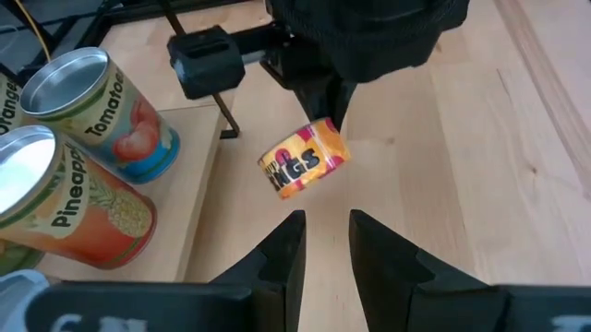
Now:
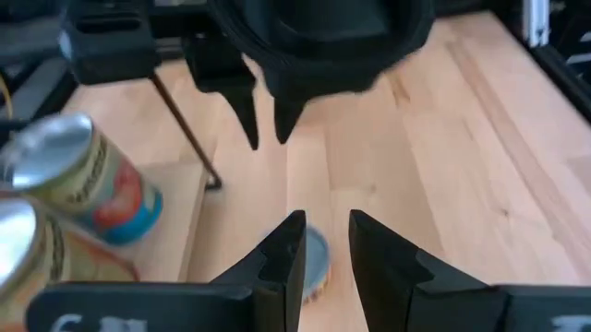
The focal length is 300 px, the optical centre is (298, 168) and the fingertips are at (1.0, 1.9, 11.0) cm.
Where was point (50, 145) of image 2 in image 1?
[70, 76]
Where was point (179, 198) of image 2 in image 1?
[195, 140]
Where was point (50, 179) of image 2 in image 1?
[69, 108]
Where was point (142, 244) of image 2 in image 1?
[159, 182]
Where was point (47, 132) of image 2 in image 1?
[67, 63]
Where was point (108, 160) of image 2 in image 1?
[124, 94]
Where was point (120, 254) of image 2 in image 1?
[138, 188]
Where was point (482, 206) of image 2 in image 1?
[508, 161]
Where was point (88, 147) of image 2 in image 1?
[103, 77]
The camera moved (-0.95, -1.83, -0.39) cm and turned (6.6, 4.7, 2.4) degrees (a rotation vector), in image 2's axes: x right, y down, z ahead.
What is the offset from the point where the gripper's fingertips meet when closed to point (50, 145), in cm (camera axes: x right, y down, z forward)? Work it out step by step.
Match in image 1: (70, 76)
Lens distortion: small
Without the rotation = (70, 76) rotated by (-6.6, -4.7, -2.4) degrees = (32, 118)
Disparity in y = 118 - 145 = -27 px
Pixels from centre = 118 - 168 = -50 px
Depth = (focal length × move down - pixels from centre × move ahead) / disparity = (300 × (-1.83) - (-50) × (-0.39)) / (-27) = (-549 - 19.5) / (-27) = -568.5 / (-27) = 21.1 cm
Right of the camera ≈ -17.7 cm
Down from the camera ≈ -1.7 cm
Offset = (right, down, depth) - fingertips = (-17.7, -1.7, 21.1) - (1.0, 1.9, 11.0) = (-18.7, -3.6, 10.1) cm
Would closing now pinch that exact spot? no
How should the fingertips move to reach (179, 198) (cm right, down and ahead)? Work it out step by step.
Match in image 1: (195, 140)
Lens distortion: small
Without the rotation = (195, 140) rotated by (-6.6, -4.7, -2.4) degrees = (167, 179)
Disparity in y = 179 - 198 = -19 px
Pixels from centre = 179 - 168 = 11 px
Depth = (focal length × move down - pixels from centre × move ahead) / disparity = (300 × (-1.83) - 11 × (-0.39)) / (-19) = (-549 - (-4.29)) / (-19) = -544.71 / (-19) = 28.7 cm
Right of the camera = (x - centre x) × depth / focal length = (179 - 298) × 28.7 / 300 = -11.4 cm
Down from the camera = (y - centre y) × depth / focal length = (198 - 168) × 28.7 / 300 = 2.9 cm
Offset = (right, down, depth) - fingertips = (-11.4, 2.9, 28.7) - (1.0, 1.9, 11.0) = (-12.4, 1.0, 17.7) cm
Would closing now pinch that exact spot? no
